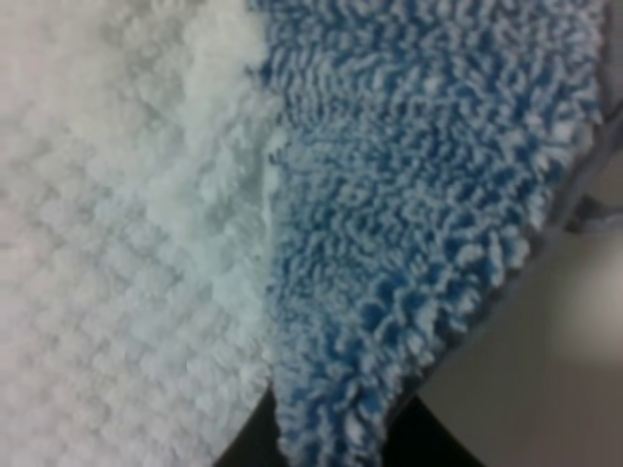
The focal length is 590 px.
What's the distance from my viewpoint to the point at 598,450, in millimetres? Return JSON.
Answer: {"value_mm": 142}
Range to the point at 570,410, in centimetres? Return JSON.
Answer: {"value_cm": 14.2}
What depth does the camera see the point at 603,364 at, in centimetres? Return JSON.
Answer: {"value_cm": 13.8}
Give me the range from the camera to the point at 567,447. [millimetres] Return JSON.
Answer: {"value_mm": 143}
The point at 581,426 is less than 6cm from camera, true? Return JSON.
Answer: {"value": false}
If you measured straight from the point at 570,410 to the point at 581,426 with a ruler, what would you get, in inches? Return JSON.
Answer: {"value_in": 0.2}
